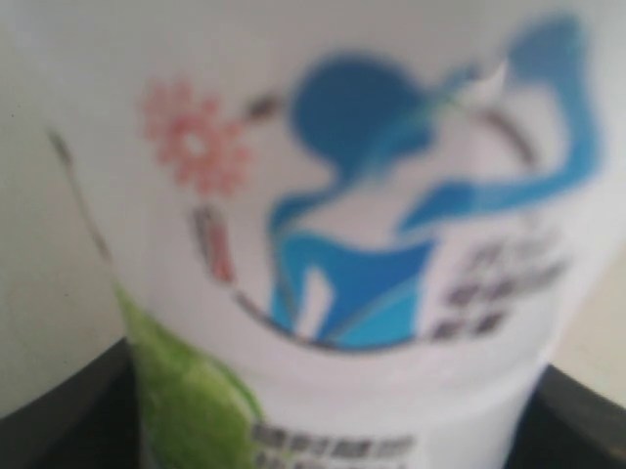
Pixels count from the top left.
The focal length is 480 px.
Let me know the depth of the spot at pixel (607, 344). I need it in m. 0.173
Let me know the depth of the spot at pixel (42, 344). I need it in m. 0.142
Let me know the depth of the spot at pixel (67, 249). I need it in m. 0.166
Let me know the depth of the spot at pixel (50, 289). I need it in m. 0.154
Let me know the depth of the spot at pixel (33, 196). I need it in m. 0.180
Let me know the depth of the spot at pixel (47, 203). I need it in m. 0.179
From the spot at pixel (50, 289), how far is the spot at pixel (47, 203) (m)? 0.040
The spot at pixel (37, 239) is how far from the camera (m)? 0.167
